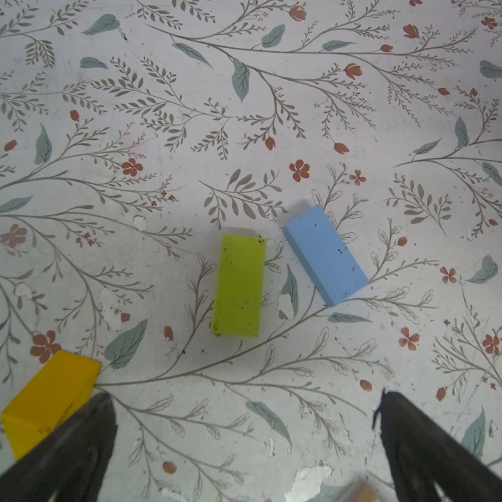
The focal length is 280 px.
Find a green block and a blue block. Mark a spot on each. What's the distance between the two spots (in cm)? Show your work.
Green block: at (239, 291), depth ≈ 17.9 cm
Blue block: at (334, 270), depth ≈ 18.6 cm
Gap across the image ≈ 6.3 cm
Depth gap = 18.6 − 17.9 = 0.7 cm
Distance = √(gap across the image² + depth gap²) = √(6.3² + 0.7²) = 6.3 cm
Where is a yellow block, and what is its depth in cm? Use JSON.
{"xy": [55, 394], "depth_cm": 15.6}
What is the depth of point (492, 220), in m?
0.217
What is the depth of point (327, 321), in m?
0.192
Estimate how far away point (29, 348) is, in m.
0.179
